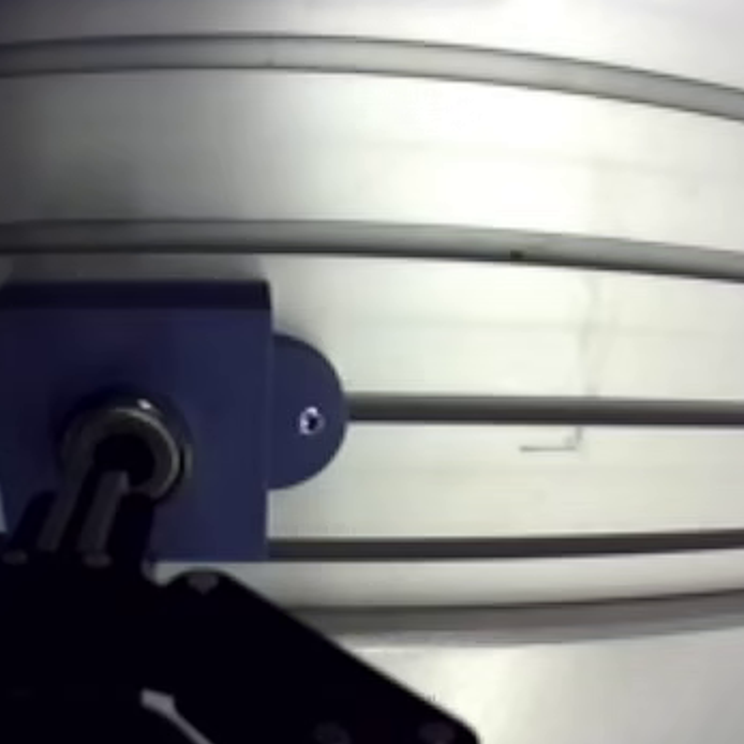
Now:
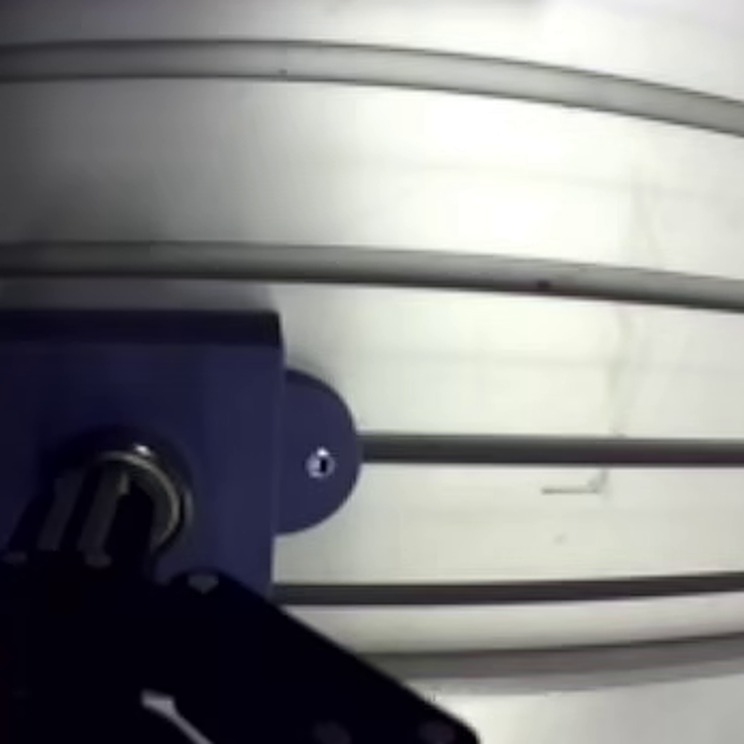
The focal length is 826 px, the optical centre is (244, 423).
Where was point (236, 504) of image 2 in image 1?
[233, 458]
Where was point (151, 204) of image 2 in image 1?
[151, 185]
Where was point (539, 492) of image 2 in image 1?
[517, 449]
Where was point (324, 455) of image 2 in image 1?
[313, 413]
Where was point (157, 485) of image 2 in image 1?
[158, 437]
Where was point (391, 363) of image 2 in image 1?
[374, 328]
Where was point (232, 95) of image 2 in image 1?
[222, 84]
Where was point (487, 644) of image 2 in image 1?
[475, 598]
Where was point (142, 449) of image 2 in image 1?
[145, 404]
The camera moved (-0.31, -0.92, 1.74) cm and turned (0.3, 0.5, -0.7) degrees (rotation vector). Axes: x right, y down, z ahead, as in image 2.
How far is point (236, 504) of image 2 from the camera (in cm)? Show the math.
Same point in image 1: (233, 458)
Lens distortion: small
Without the rotation = (233, 458) rotated by (-0.3, -0.5, 0.7) degrees = (225, 462)
Disparity in y = 462 - 504 = -42 px
Pixels from centre = 462 - 423 = 39 px
Depth = (focal length * move down - pixels from centre * move ahead) / disparity = (826 * (-0.92) - 39 * 1.74) / (-42) = (-759.92 - 67.86) / (-42) = -827.78 / (-42) = 19.7 cm
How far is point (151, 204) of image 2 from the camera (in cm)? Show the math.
Same point in image 1: (151, 185)
Lens distortion: too large to triangulate
Depth by eye ≈ 19.2 cm
